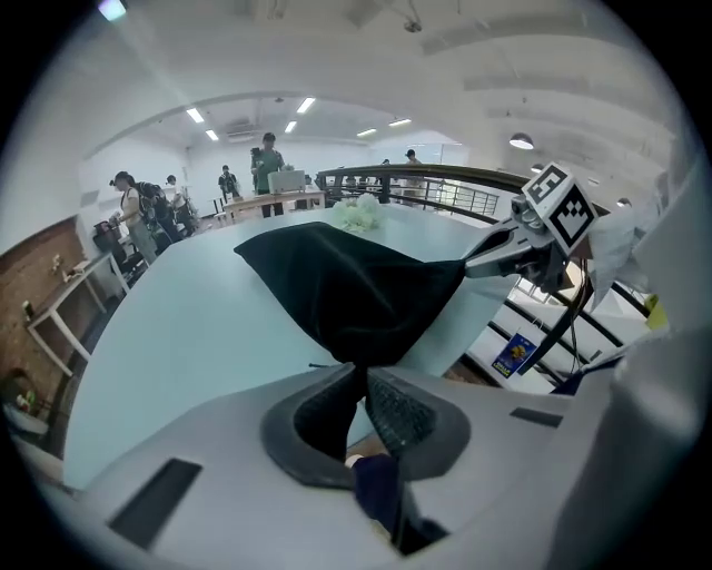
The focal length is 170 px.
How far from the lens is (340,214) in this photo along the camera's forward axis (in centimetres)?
46.2

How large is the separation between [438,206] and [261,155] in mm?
2539

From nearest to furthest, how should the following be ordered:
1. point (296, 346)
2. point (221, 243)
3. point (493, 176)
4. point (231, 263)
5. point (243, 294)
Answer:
point (296, 346)
point (243, 294)
point (231, 263)
point (221, 243)
point (493, 176)

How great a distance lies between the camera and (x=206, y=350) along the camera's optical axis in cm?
14.6

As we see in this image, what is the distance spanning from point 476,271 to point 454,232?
0.41 m

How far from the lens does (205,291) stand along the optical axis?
23.3 centimetres

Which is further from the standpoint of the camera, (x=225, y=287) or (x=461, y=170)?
(x=461, y=170)

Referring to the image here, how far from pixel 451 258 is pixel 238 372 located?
1.349 ft

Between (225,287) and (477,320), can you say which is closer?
(477,320)

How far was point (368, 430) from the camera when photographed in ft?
0.38

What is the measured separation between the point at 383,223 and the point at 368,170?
112.9 centimetres

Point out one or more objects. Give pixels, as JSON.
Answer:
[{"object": "cloth", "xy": [359, 374]}, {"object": "bag", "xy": [345, 291]}]

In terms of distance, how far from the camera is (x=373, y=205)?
1.524 feet

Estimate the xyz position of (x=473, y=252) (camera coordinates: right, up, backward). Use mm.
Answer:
(175, 48, -221)

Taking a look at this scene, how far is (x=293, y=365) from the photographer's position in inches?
5.71

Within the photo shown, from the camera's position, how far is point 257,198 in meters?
1.61

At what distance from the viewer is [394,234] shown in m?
0.46

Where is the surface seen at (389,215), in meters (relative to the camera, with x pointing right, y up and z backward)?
(0.142, 0.293, -0.682)
